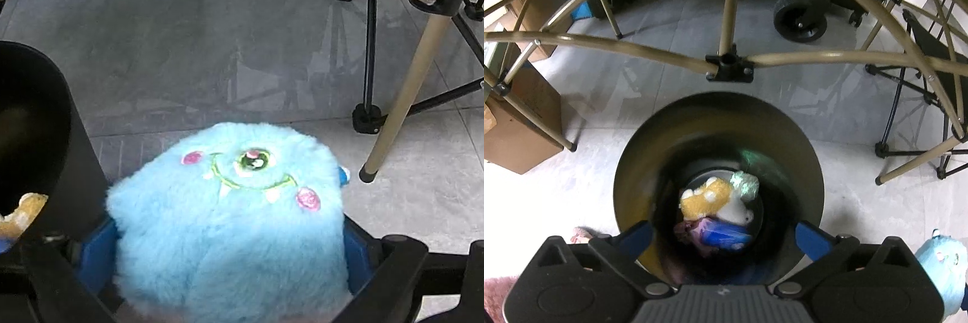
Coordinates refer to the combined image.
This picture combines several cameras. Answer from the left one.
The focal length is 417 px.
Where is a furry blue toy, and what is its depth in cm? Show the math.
Position in the image: (230, 219)
Opposite edges: (115, 225), (344, 232)
Span in the image = √((344 - 115)² + (232 - 225)²) = 229 px
Real span ≈ 6.6 cm
Distance = focal length × real span / span in the image = 417 × 6.6 / 229 = 12.0 cm
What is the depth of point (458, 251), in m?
0.48
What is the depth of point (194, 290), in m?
0.10
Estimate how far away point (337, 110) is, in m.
0.62
